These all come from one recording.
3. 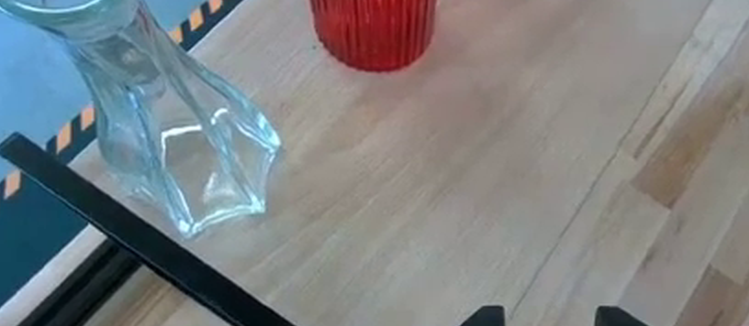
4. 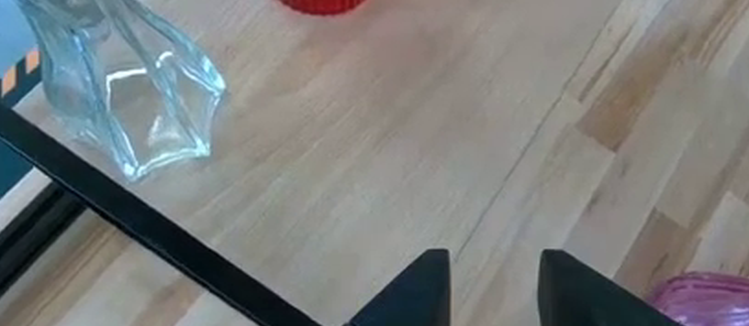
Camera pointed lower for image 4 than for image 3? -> yes
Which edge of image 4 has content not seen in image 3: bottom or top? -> bottom
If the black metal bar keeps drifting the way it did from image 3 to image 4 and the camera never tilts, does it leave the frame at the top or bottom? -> top
